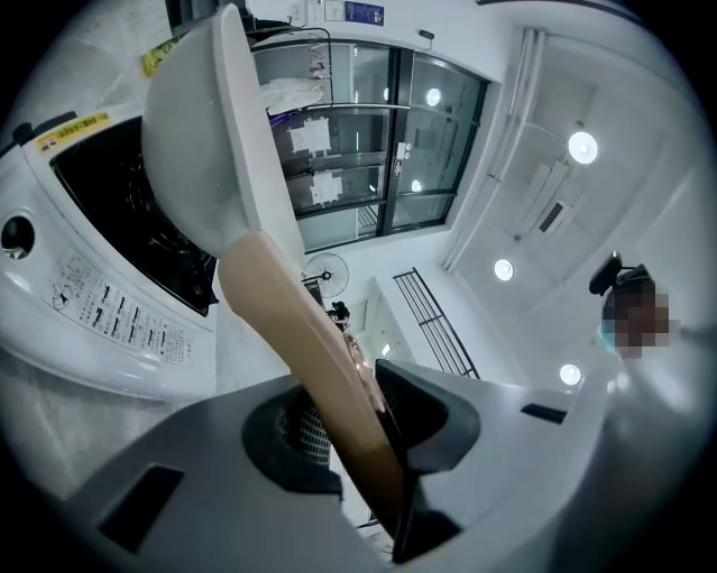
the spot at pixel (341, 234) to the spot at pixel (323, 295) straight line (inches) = 58
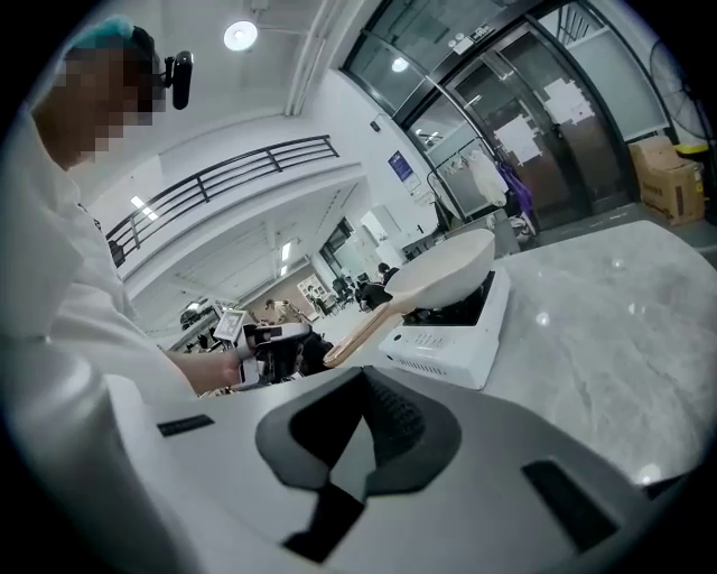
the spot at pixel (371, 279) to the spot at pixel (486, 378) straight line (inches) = 157
